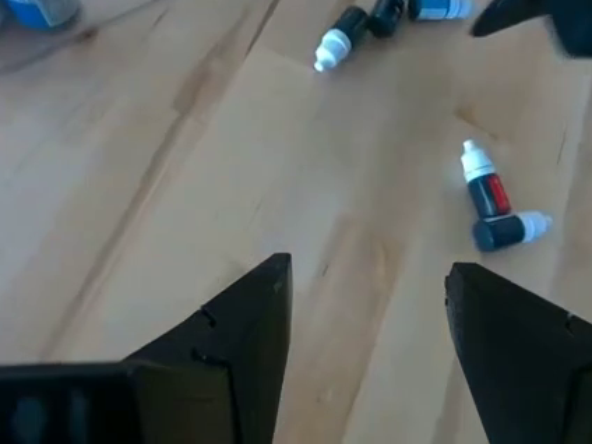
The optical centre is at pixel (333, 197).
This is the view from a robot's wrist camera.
Prompt: Report the 3D vector pointing from the gripper's fingertips to the red-labelled bottle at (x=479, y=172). Axes: x right, y down, z forward. Units: metres.
Response: (0.075, -0.034, 0.154)

